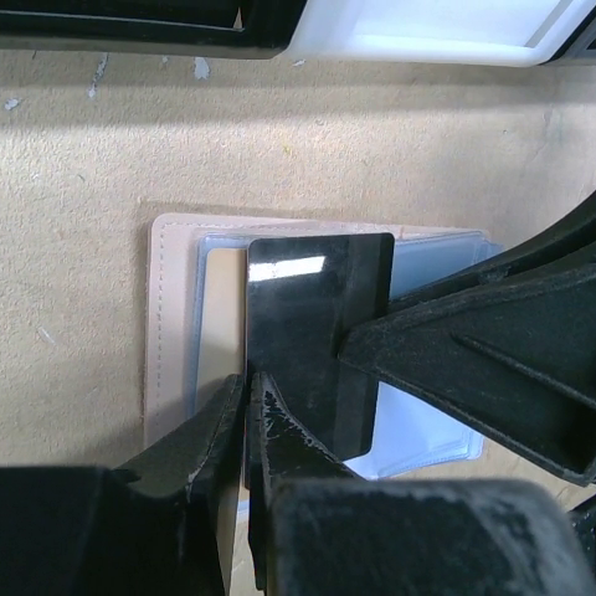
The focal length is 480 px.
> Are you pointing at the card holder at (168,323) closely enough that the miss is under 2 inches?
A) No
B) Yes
B)
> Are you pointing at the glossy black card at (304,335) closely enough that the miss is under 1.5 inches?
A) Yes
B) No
A)
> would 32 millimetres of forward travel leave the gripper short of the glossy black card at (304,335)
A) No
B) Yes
A)
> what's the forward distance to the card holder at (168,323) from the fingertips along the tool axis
1.2 centimetres
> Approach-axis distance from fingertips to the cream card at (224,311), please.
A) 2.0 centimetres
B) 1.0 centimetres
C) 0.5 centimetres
A)
